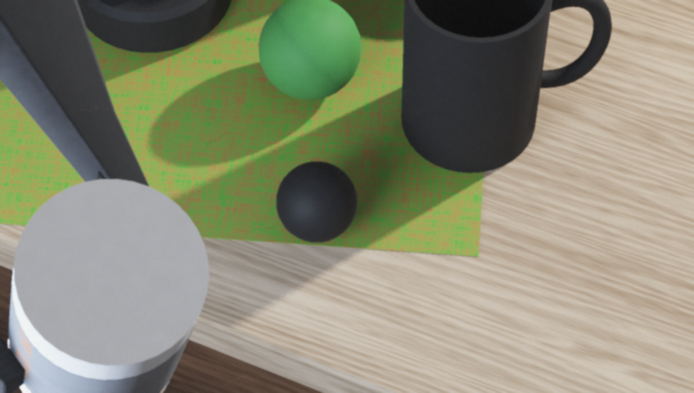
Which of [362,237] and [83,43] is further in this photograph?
[362,237]

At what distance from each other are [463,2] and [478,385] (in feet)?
0.686

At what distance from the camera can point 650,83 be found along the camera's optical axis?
3.300ft

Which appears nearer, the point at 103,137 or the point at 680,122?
the point at 103,137

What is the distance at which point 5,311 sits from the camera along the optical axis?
6.489 ft

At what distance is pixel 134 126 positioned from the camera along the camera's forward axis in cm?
99.1

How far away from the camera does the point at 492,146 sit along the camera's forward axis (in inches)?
37.54

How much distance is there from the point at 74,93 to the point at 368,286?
45.7 centimetres

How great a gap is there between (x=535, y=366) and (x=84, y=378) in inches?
19.32

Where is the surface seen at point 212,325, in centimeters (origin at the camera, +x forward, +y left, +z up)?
(92.3, 7.0, -6.7)

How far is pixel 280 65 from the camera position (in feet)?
3.161

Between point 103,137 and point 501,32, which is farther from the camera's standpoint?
point 501,32

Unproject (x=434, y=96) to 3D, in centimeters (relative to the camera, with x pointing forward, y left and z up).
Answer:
(92.6, -4.6, 5.2)

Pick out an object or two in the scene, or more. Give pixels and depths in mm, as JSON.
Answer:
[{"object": "ball", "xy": [316, 201], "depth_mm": 915}]

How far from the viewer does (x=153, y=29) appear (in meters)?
0.998

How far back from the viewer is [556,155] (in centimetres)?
97.8

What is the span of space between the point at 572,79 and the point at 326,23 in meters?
0.137

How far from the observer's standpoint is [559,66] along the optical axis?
1013 millimetres
